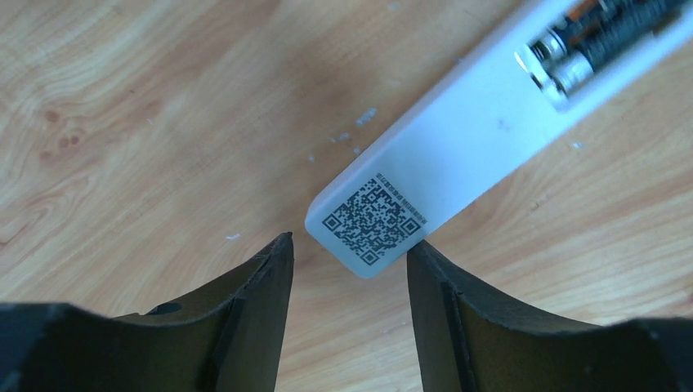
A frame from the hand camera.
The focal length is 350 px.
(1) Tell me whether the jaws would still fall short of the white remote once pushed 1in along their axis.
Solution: no
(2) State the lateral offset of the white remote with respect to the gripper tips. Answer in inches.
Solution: right 2.5
